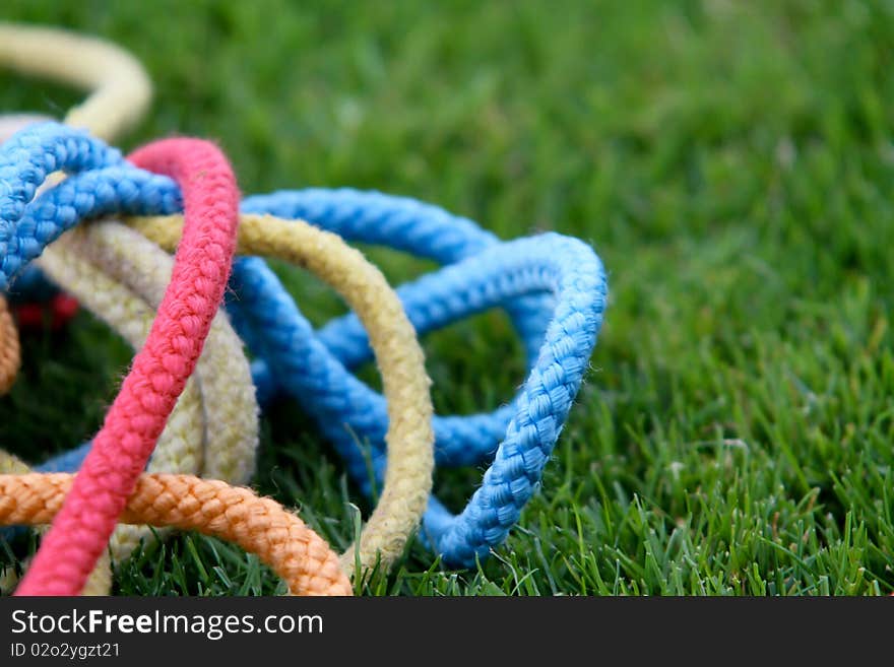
The pink rope at [149, 365] is at a depth of 32.4 cm.
The pink rope at [149, 365] measures 1.2 cm across.
Measured across, the yellow rope at [388, 360] comes to 1.0 cm.
From where the picture was taken, the yellow rope at [388, 360] is about 36.2 cm away.
